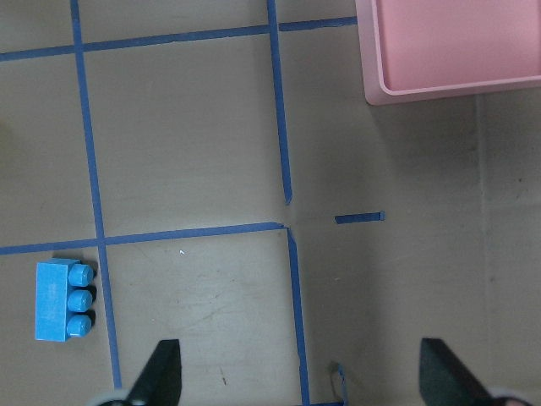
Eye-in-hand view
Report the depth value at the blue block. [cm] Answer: 47.9 cm
